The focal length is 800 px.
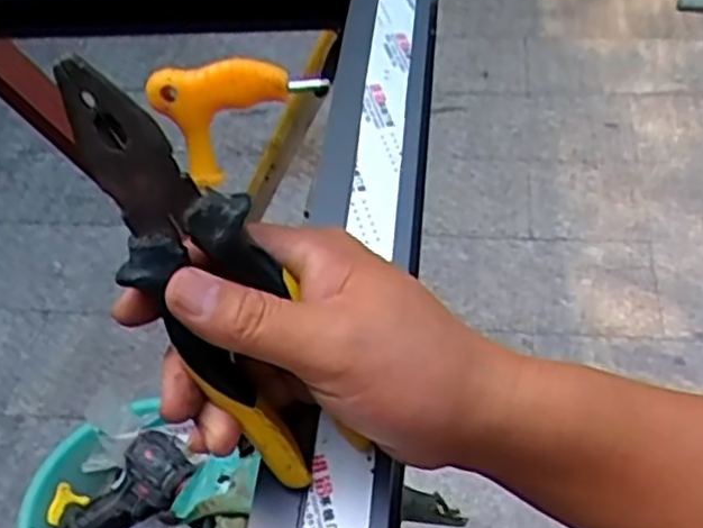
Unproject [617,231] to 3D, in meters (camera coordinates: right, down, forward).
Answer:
(0.825, -0.099, 2.466)

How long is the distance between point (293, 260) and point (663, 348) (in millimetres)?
1873

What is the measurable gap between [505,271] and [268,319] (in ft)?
6.59

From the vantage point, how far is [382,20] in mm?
622

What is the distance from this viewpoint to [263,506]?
1.179ft

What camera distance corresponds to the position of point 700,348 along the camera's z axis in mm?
1986

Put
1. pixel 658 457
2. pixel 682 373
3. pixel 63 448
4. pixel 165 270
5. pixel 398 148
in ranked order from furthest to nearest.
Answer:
pixel 682 373 → pixel 63 448 → pixel 398 148 → pixel 658 457 → pixel 165 270

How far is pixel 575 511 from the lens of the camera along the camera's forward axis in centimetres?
34.7

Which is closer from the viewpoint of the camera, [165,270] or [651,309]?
[165,270]

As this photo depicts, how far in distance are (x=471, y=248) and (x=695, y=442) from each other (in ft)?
6.71

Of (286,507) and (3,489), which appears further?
(3,489)

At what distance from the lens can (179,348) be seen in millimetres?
322

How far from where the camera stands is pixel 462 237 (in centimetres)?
239.4

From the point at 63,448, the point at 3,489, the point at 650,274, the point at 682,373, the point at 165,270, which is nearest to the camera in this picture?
the point at 165,270

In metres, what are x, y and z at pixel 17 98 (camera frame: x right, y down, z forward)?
(-0.490, -0.243, 1.181)

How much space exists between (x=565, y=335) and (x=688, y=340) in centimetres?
31.5

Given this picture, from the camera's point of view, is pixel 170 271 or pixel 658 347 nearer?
pixel 170 271

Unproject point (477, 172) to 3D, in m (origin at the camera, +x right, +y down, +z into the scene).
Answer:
(0.445, -0.322, 2.803)

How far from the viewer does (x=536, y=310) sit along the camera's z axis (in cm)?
212.2

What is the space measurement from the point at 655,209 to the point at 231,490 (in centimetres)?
253.6

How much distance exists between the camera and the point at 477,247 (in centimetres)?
237.9

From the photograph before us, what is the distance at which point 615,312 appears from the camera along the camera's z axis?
81.98 inches

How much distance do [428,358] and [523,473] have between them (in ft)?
0.24
